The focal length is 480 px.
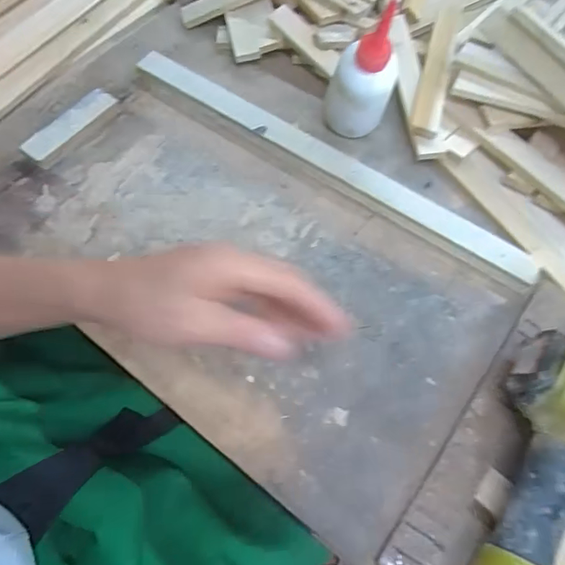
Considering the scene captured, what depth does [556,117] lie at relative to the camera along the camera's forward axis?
46.4 cm

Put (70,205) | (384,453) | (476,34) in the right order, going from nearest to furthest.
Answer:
(384,453)
(70,205)
(476,34)

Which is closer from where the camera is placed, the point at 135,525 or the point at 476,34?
the point at 135,525

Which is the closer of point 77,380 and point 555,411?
point 555,411

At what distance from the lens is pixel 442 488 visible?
35.1 centimetres

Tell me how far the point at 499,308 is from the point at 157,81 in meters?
0.424

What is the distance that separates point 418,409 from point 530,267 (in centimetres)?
16.8

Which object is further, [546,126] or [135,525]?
[546,126]

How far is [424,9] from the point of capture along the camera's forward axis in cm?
58.7

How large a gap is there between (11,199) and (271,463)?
0.352 m

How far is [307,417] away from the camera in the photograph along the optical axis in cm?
38.5

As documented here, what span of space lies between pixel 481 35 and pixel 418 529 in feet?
1.598

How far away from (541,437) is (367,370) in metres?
0.135

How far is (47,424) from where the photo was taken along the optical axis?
0.451 m

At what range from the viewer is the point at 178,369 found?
1.306 ft

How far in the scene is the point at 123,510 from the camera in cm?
40.2

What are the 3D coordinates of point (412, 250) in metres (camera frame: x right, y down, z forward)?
(0.123, -0.030, 0.452)

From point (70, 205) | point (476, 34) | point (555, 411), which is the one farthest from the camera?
point (476, 34)

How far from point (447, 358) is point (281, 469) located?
0.167m

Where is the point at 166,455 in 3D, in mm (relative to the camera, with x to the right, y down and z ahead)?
(-123, 182, 503)

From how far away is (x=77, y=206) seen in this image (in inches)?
18.53

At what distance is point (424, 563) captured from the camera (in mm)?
330

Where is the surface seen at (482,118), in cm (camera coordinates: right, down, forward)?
(20.6, -16.9, 49.2)
